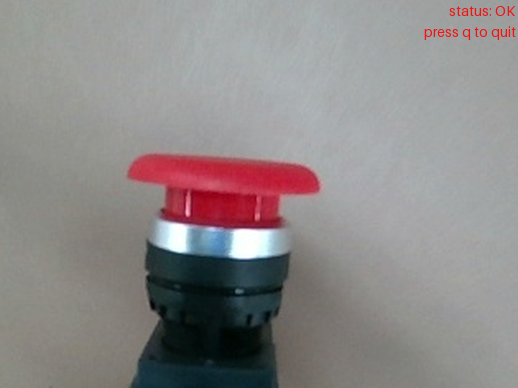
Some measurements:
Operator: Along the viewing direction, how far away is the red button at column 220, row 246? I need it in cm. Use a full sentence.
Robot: The distance between the lens and the red button at column 220, row 246 is 12.0 cm.
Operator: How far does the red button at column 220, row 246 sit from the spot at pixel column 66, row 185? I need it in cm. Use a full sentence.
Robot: The actual distance between the spot at pixel column 66, row 185 and the red button at column 220, row 246 is close to 18.7 cm.
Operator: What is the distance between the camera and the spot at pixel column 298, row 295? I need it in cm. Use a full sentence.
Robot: The range from the camera to the spot at pixel column 298, row 295 is 28.7 cm.
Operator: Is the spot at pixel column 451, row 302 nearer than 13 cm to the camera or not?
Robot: No.
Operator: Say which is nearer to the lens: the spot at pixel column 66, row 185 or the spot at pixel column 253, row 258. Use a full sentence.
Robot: Of the two, the spot at pixel column 66, row 185 and the spot at pixel column 253, row 258, the one nearest the camera is the spot at pixel column 253, row 258.
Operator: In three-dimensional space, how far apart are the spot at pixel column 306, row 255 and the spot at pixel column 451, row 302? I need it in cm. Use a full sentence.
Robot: As the crow flies, the spot at pixel column 306, row 255 to the spot at pixel column 451, row 302 is 6.9 cm.
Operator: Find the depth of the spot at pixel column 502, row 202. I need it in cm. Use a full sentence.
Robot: Along the camera's viewing axis, the spot at pixel column 502, row 202 is 28.3 cm out.
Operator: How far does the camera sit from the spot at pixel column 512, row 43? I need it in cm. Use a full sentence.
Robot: By my estimate, the spot at pixel column 512, row 43 is 28.0 cm from the camera.
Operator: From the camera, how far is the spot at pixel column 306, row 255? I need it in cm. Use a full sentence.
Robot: Relative to the camera, the spot at pixel column 306, row 255 sits at a depth of 28.6 cm.
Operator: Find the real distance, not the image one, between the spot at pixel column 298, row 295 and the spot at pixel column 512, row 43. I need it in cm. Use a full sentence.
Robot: Taking depth into account, the spot at pixel column 298, row 295 and the spot at pixel column 512, row 43 are 14.4 cm apart.
